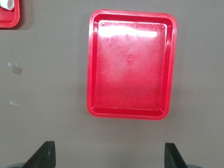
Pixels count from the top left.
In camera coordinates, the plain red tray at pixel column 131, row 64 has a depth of 60 centimeters.
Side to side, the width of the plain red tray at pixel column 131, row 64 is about 26 centimeters.
